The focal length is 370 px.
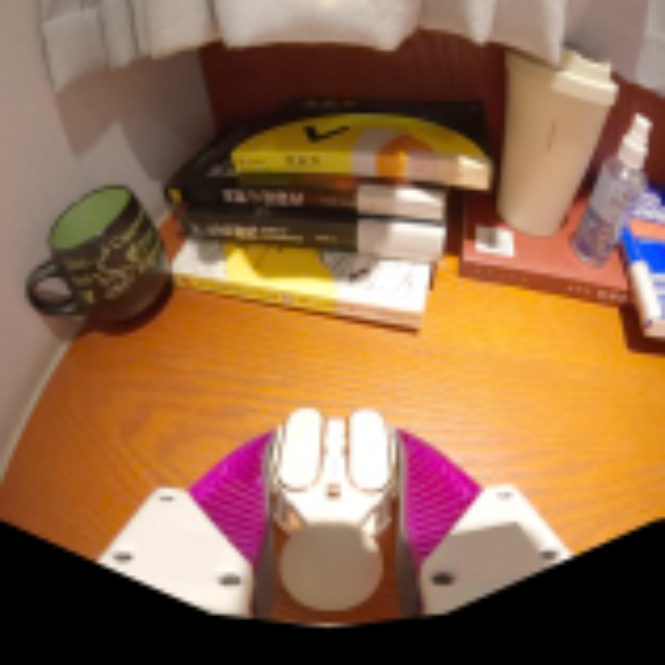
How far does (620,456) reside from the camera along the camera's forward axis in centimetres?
18.2

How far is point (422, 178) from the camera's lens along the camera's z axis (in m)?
0.236

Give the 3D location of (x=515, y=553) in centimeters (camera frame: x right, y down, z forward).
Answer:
(4.5, 5.6, 7.0)

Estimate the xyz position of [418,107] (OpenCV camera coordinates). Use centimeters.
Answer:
(8.2, -20.9, 29.2)

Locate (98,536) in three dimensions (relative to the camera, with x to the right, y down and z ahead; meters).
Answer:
(-0.157, 0.146, 0.181)

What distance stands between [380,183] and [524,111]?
123mm

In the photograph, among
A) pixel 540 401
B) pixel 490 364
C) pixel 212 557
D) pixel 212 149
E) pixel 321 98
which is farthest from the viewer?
pixel 321 98

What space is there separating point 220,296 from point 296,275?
0.073 metres

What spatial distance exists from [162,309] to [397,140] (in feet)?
0.785

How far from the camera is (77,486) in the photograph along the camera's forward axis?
0.667 ft

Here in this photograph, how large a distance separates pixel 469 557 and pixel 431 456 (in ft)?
0.188

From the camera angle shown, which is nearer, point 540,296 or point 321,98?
point 540,296

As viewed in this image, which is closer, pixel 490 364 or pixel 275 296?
pixel 490 364

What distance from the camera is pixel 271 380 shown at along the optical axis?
0.815ft

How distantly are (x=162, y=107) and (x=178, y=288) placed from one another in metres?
0.209

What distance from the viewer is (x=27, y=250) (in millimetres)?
217

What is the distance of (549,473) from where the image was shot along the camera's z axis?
189mm

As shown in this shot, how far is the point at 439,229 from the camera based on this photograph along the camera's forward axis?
0.779 feet

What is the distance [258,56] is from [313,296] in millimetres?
291

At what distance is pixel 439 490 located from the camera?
0.108 metres

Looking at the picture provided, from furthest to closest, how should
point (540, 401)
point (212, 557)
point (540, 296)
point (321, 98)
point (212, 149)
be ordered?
point (321, 98) → point (212, 149) → point (540, 296) → point (540, 401) → point (212, 557)

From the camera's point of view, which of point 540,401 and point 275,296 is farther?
point 275,296

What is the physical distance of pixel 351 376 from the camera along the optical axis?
0.246 m
